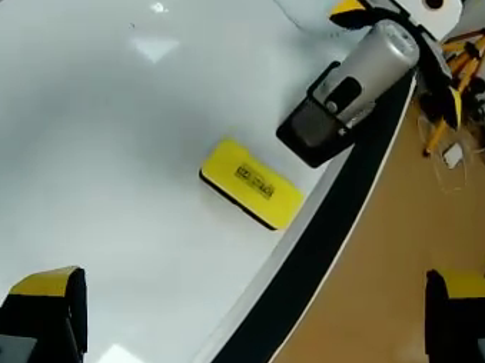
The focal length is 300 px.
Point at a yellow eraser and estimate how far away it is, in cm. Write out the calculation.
Location: (266, 195)
Edge pixels: (211, 155), (294, 216)
Span in the image = √((294 - 211)² + (216 - 155)²) = 103 px
Actual span ≈ 11.0 cm
Distance from the camera = focal length · actual span / span in the image = 300 · 11.0 / 103 = 32.0 cm
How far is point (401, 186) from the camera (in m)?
1.456
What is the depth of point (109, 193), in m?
0.286
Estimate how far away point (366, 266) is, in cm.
121.5
